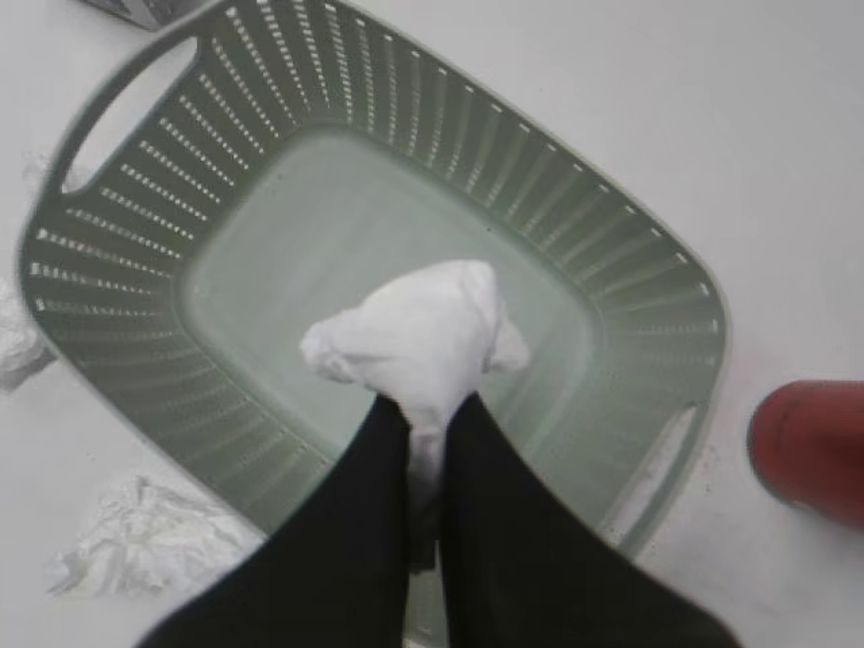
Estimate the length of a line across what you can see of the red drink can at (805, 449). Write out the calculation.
Actual span ~ 4.9 cm
Edge pixels: (805, 381), (805, 506)
Span in the image = 506 - 381 = 125 px
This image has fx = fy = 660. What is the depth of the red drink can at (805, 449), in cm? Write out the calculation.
Distance = focal length * actual span / span in the image = 660 * 4.9 / 125 = 25.9 cm
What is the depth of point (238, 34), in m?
0.244
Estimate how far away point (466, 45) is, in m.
0.324
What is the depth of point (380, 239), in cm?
29.9
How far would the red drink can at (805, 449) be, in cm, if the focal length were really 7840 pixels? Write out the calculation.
Distance = focal length * actual span / span in the image = 7840 * 4.9 / 125 = 307.3 cm
